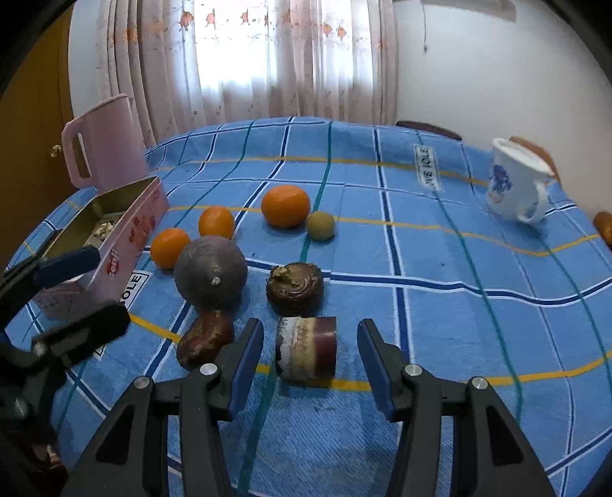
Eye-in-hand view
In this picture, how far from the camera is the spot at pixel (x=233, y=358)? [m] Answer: 0.083 metres.
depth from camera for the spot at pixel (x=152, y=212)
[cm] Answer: 23.6 centimetres.
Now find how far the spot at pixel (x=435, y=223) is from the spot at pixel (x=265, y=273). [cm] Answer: 18.0 centimetres.
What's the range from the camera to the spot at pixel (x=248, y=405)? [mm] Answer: 107 millimetres.
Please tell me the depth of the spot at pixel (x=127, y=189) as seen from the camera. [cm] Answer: 25.9 centimetres.
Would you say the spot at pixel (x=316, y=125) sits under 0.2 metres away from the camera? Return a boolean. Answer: False
